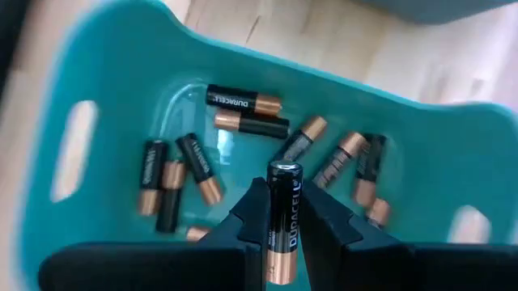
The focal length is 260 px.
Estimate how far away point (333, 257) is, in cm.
6.6
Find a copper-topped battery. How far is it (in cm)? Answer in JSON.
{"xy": [231, 120], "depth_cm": 16.7}
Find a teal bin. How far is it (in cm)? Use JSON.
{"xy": [139, 65], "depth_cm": 13.5}
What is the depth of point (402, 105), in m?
0.139
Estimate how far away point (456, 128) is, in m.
0.136
